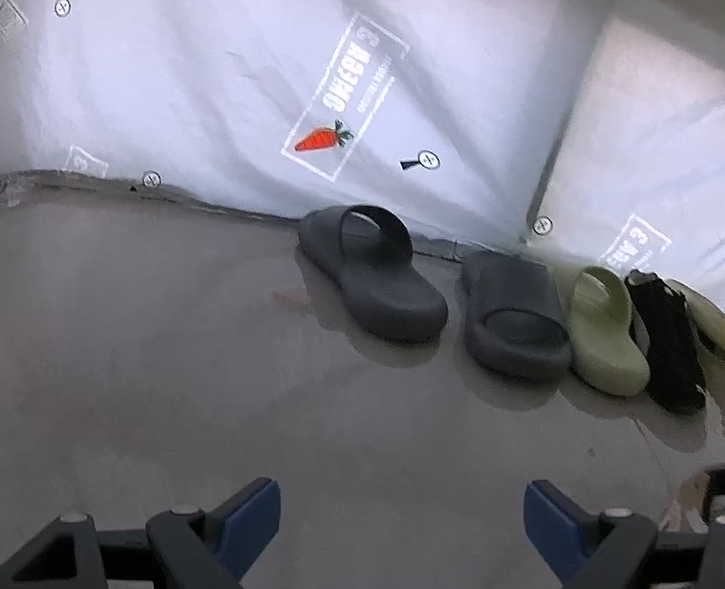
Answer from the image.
[request] Find the distance between the printed sheet located at (188, 54) and the camera. [metres]
[reply] 0.606
[request] how far away is pixel (311, 373) from the camera in this shot
[metres]
[reply] 0.444
[request] Kindly provide the distance between the printed sheet located at (188, 54) and pixel (441, 213). [metres]
[reply] 0.405
[request] Looking at this photo, what's the depth of pixel (542, 217) in metres?
[reply] 0.691
[request] So how far away from us is pixel (416, 415) in this picture in metres?
[reply] 0.422
